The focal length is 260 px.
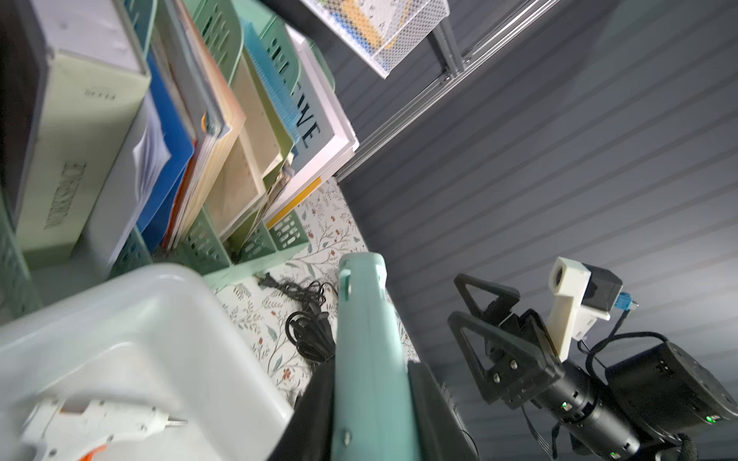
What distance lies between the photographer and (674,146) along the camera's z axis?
520 mm

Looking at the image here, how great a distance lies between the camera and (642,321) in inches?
22.47

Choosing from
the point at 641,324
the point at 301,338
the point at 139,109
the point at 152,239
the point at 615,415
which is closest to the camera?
the point at 139,109

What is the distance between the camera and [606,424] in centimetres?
25.4

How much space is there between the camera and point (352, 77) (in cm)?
53.0

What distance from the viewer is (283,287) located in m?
0.475

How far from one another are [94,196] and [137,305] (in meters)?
0.095

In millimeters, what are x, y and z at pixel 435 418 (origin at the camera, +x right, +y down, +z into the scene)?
(17, 46, 67)

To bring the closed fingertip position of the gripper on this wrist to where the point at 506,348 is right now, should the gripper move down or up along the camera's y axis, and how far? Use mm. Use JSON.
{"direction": "down", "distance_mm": 54}

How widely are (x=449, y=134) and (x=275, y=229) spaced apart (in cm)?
52.3

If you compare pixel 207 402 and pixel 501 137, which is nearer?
pixel 207 402

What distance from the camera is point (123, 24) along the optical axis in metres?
0.160

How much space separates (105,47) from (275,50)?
0.249m

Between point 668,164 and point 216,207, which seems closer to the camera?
point 216,207

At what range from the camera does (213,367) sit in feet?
0.887

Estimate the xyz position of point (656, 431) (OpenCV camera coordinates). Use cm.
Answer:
(26.8, 17.6, 24.1)

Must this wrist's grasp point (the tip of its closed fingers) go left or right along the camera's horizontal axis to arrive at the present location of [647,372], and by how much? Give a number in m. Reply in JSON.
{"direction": "right", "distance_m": 0.268}

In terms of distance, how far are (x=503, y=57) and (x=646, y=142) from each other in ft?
1.156

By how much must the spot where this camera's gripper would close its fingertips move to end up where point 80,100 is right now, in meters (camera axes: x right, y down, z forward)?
(-0.163, -0.119, 0.050)

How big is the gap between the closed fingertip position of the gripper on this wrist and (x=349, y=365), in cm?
2.1

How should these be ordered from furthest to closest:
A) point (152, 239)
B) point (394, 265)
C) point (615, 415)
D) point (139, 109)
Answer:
point (394, 265), point (152, 239), point (615, 415), point (139, 109)

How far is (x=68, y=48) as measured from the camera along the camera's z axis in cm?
12.8

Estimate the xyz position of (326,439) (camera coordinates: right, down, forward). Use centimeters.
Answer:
(-1.1, 4.9, 6.5)

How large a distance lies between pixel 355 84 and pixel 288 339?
0.496 metres

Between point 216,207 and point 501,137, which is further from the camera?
point 501,137

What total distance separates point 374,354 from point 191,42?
0.896 ft

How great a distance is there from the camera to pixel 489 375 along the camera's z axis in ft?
0.837
